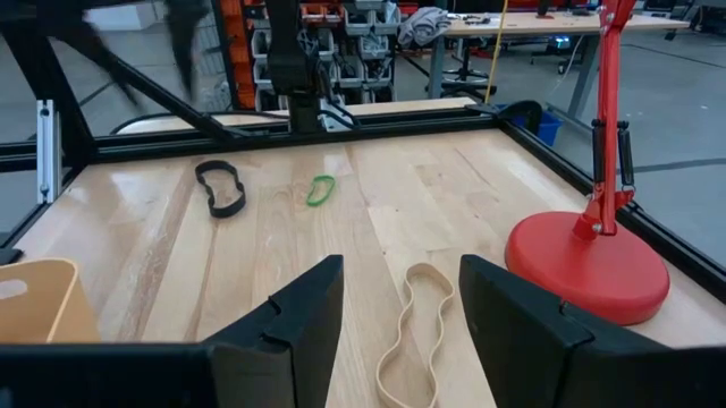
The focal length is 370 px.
the spot at pixel (x=353, y=185) distance from lens (centimeters) = 52
camera depth of the spot at pixel (x=127, y=321) (centimeters) = 33
the spot at pixel (x=353, y=185) distance from the spot at pixel (x=691, y=277) (centimeters) = 40
distance from the spot at pixel (x=512, y=346) to the spot at pixel (x=183, y=103) (centimeters) = 61
real distance the spot at pixel (x=621, y=198) to the spot at pixel (x=421, y=117) (centimeters) = 41
depth of the spot at pixel (x=421, y=117) (centimeters) = 69
